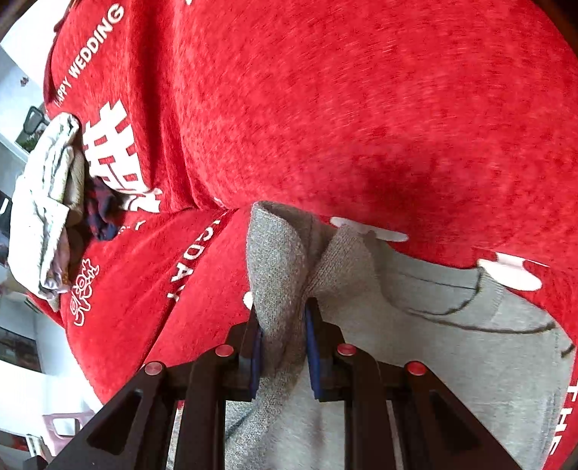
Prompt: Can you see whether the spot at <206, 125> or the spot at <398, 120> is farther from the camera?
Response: the spot at <206, 125>

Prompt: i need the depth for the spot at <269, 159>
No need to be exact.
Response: roughly 21cm

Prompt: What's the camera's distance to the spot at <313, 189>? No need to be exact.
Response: roughly 22cm

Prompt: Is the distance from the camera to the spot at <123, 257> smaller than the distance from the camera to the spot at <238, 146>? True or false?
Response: false

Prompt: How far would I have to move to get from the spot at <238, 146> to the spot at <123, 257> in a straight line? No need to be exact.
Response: roughly 38cm

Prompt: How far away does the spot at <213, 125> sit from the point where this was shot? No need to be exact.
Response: roughly 21cm

